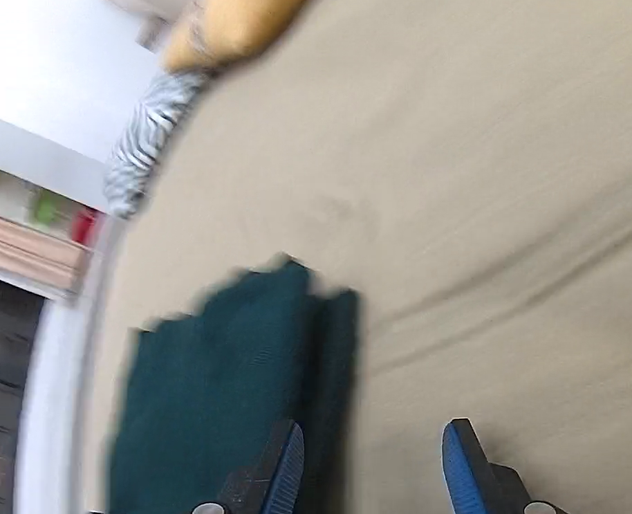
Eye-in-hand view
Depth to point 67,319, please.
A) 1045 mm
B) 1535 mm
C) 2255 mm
C
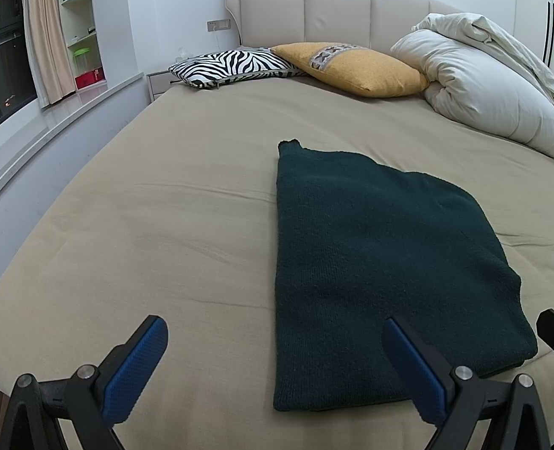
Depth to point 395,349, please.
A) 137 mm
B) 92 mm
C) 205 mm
B
